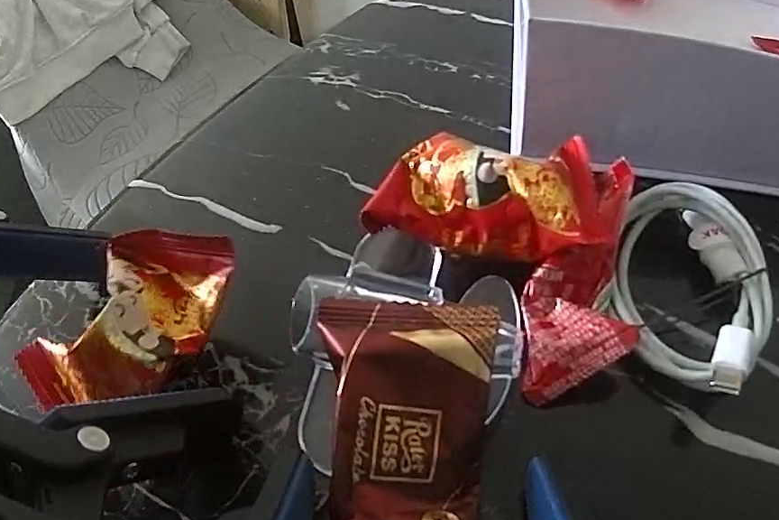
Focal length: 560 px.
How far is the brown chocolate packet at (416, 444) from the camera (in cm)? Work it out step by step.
True size ≈ 3.3 cm
Edge pixels: (334, 440), (481, 448)
Size in the image = √((481 − 334)² + (448 − 440)²) = 147 px
Distance from the camera = focal length × true size ÷ size in the image = 560 × 3.3 ÷ 147 = 12.6 cm
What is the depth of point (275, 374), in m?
0.154
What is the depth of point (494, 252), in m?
0.153
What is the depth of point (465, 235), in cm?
15.2
